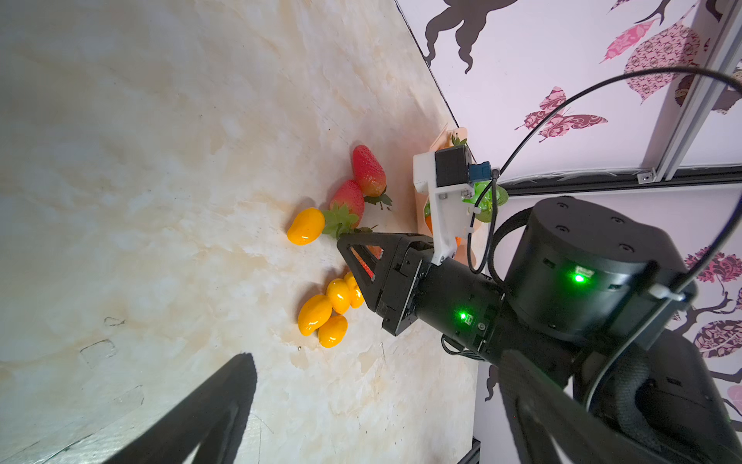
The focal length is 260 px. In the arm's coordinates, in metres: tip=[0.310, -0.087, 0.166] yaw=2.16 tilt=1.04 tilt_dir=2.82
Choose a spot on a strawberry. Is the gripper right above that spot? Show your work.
Strawberry: pixel (369, 174)
Where the gripper would land: (202, 311)
Offset right in the picture ≈ 0.156 m
Offset up in the picture ≈ 0.122 m
Picture right, in the arm's axes = (cos(yaw), sin(yaw)) = (cos(2.16), sin(2.16)) = (-0.556, 0.831)
Picture up, in the arm's axes = (-sin(yaw), cos(yaw)) = (-0.831, -0.556)
Move = offset right × picture right + offset up × picture up = 0.156 × (-0.556, 0.831) + 0.122 × (-0.831, -0.556) = (-0.188, 0.062) m
Goal = tip + move = (0.310, -0.087) + (-0.188, 0.062) = (0.122, -0.025) m
Length of the move = √((-0.188)² + 0.062²) = 0.198 m
Lined up (within 0.02 m)? 0.198 ≥ 0.02, so no
